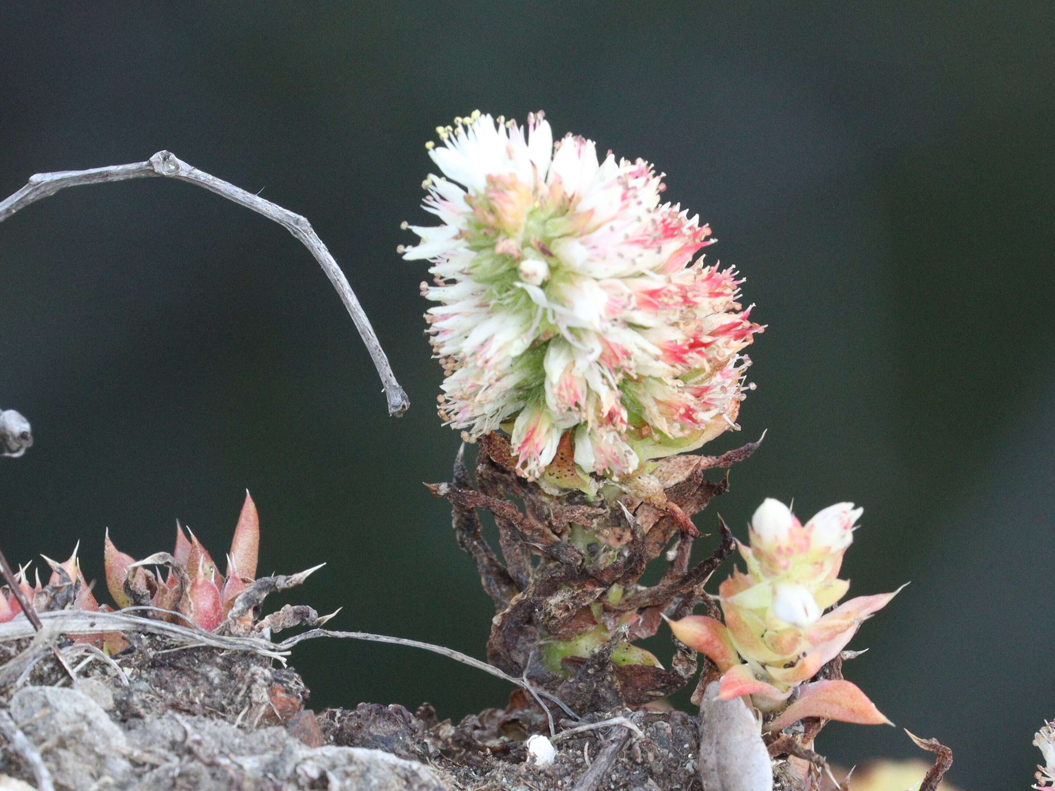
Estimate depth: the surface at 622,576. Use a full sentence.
In camera coordinates, the surface at 622,576 has a depth of 0.204 meters.

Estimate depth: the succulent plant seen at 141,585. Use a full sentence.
In camera coordinates, the succulent plant seen at 141,585 has a depth of 0.214 meters.

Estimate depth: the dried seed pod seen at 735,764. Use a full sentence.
In camera coordinates, the dried seed pod seen at 735,764 has a depth of 0.191 meters.

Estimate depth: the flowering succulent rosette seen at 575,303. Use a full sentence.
In camera coordinates, the flowering succulent rosette seen at 575,303 has a depth of 0.184 meters.

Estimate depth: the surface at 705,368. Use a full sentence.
In camera coordinates, the surface at 705,368 has a depth of 0.197 meters.

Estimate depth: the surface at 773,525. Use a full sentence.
In camera coordinates, the surface at 773,525 has a depth of 0.184 meters.

